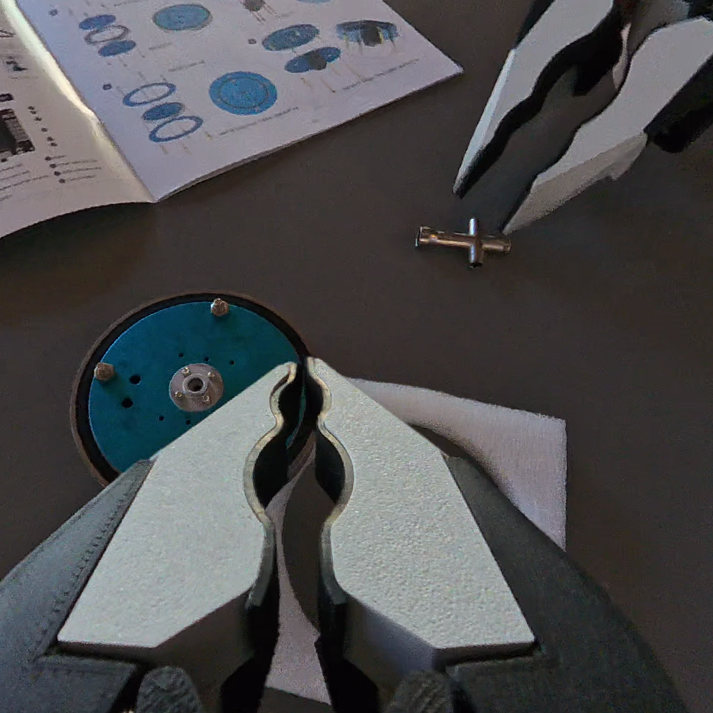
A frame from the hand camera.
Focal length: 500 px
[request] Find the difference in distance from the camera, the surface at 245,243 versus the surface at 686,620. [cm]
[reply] 6.3
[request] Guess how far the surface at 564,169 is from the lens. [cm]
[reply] 24.5
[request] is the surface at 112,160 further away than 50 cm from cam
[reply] No.
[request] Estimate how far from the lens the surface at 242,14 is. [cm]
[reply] 34.7
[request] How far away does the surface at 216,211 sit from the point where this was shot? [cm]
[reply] 26.2
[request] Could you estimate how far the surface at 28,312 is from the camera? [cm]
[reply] 21.7
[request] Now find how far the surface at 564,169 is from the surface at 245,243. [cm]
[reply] 15.0
